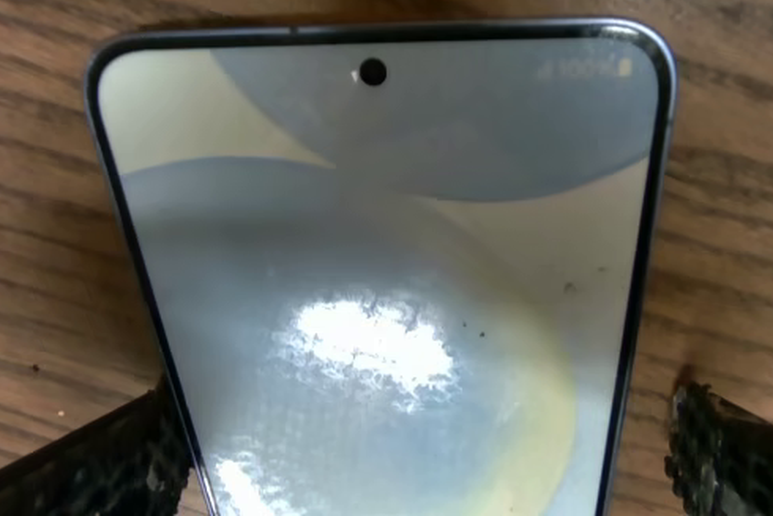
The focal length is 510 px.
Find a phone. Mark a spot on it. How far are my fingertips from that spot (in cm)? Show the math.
Where the fingertips would meet: pixel (433, 414), depth ~ 9.5 cm
Phone: pixel (385, 182), depth ~ 7.2 cm
Ahead = object depth - fingertip depth = 7.2 - 9.5 = -2.3 cm
Right of the fingertips ~ -0.6 cm
Down from the fingertips ~ -4.1 cm
Total distance = sqrt(ahead**2 + right**2 + down**2) = sqrt((-2.3)**2 + (-0.6)**2 + (-4.1)**2) = 4.7 cm
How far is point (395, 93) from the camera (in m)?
0.067
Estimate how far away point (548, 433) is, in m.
0.090
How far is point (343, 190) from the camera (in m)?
0.072
